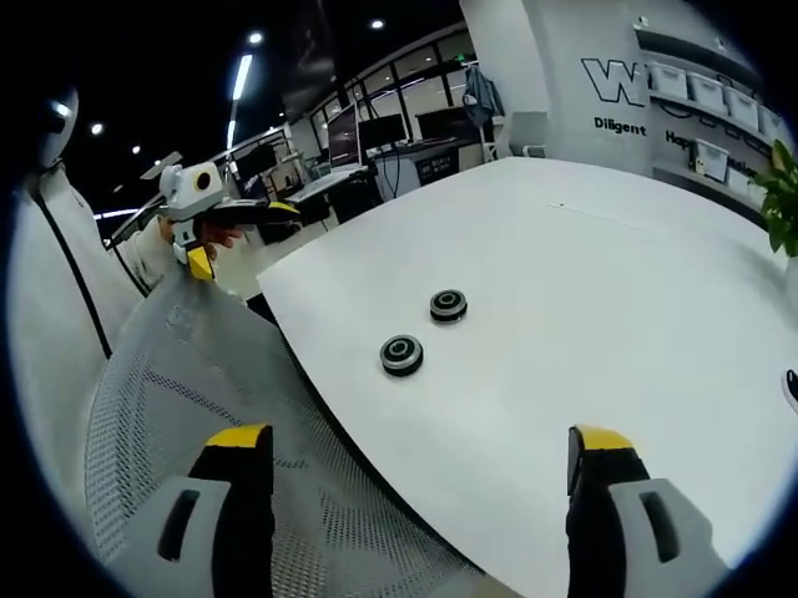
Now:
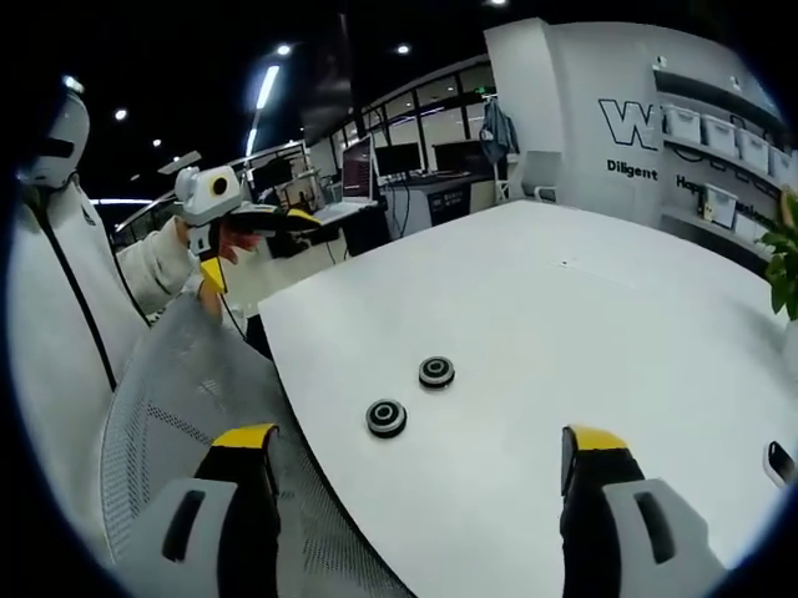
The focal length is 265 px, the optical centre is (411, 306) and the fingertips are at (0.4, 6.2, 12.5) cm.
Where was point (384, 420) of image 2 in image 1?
[399, 356]
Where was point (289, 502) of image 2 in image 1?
[303, 471]
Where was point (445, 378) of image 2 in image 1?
[458, 309]
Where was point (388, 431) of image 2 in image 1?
[404, 368]
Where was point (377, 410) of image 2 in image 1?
[391, 347]
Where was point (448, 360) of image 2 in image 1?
[459, 292]
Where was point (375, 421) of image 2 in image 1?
[390, 358]
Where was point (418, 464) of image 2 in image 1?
[435, 406]
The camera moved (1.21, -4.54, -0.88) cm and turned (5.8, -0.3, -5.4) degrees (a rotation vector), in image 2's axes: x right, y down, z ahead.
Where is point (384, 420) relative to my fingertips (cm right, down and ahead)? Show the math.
Same point in image 1: (399, 356)
Lens distortion: too large to triangulate
Depth by eye ~ 25.6 cm
Right of the camera ~ -2.7 cm
Down from the camera ~ 11.8 cm
Offset = (right, down, depth) - fingertips = (-2.7, 11.8, 25.6) - (0.4, 6.2, 12.5) = (-3.1, 5.6, 13.1) cm
Between the fingers? no
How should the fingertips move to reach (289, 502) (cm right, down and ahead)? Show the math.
Same point in image 1: (303, 471)
Lens distortion: too large to triangulate
Depth by eye ~ 18.6 cm
Right of the camera ~ -11.9 cm
Down from the camera ~ 19.3 cm
Offset = (right, down, depth) - fingertips = (-11.9, 19.3, 18.6) - (0.4, 6.2, 12.5) = (-12.3, 13.1, 6.1) cm
Between the fingers? no
